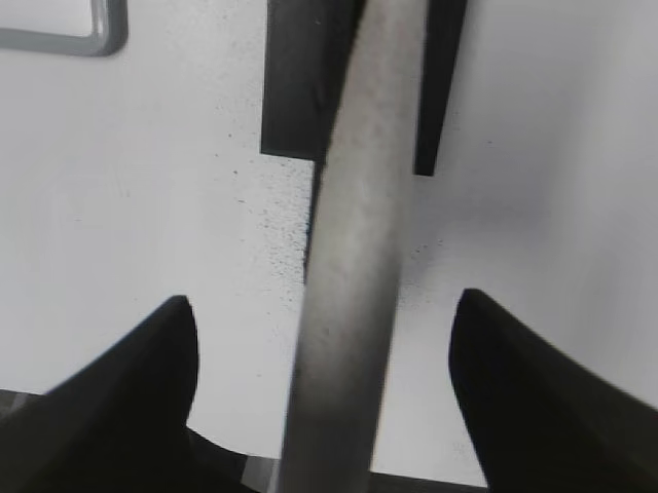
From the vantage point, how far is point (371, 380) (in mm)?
95

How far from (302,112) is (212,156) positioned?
0.156ft

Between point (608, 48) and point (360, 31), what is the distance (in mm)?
166

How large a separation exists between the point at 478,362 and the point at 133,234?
0.636ft

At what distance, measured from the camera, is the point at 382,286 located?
9.2 centimetres

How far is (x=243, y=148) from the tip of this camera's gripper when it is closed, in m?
0.129

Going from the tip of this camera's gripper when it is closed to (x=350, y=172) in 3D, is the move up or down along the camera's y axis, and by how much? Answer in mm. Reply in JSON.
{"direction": "up", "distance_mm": 35}

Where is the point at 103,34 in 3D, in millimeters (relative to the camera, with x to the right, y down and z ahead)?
(-93, -79, 208)

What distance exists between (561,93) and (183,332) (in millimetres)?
182

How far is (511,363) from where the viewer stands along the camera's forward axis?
0.089 m

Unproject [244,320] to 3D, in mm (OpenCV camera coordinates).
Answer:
(-45, 49, 264)

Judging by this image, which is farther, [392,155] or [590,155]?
[590,155]

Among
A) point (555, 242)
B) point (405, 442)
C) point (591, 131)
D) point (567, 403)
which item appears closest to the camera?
point (567, 403)

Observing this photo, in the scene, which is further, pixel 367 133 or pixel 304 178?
pixel 304 178

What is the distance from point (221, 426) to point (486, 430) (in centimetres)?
22.6

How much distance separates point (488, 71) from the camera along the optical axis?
8.27 inches

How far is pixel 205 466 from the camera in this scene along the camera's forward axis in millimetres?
299

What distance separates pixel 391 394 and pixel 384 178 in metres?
0.217

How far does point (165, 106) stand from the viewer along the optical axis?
8.77 inches

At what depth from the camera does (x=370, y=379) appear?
9.5 cm

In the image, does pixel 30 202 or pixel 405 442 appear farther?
pixel 405 442

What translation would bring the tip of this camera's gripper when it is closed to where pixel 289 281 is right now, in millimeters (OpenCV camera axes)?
(-20, 2, 132)

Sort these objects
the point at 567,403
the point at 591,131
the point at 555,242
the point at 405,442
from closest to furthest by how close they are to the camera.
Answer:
the point at 567,403, the point at 591,131, the point at 555,242, the point at 405,442

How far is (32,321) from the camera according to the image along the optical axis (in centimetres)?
27.1

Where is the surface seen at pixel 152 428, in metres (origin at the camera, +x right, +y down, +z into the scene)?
(-0.033, 0.037, 0.093)

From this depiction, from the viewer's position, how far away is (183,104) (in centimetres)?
22.2

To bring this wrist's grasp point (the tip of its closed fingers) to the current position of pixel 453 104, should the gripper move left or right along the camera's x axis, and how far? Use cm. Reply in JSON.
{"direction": "right", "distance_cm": 5.4}
